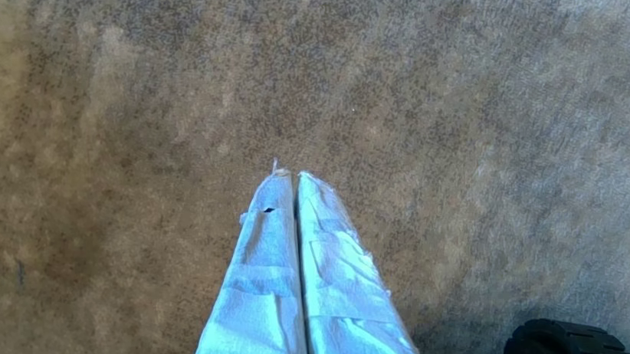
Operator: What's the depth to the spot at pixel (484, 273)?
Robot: 56.5 centimetres
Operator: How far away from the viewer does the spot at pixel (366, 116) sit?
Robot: 52.6 centimetres
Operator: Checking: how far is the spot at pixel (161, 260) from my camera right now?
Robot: 50.7 centimetres
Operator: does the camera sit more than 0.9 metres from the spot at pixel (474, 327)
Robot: Nope
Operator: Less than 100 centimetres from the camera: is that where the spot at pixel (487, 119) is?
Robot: Yep
